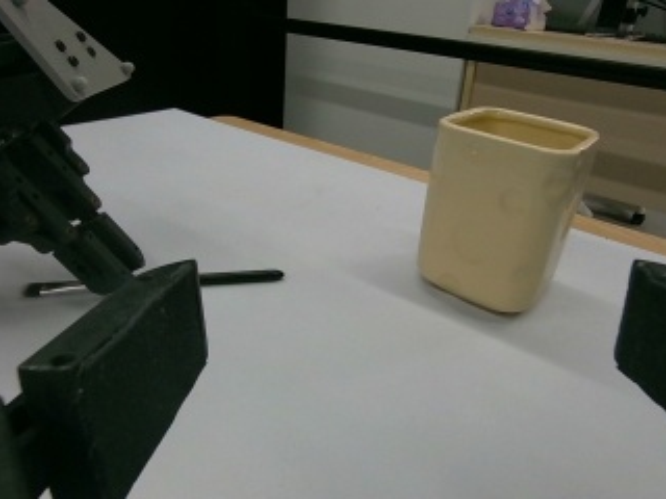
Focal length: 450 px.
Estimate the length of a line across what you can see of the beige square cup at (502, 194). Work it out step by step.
Physical size ≈ 13.1 cm
Edges: (475, 301), (523, 112)
Size in the image = √((523 - 475)² + (301 - 112)²) = 195 px
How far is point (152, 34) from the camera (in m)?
1.329
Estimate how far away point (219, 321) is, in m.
0.258
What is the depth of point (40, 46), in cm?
19.4
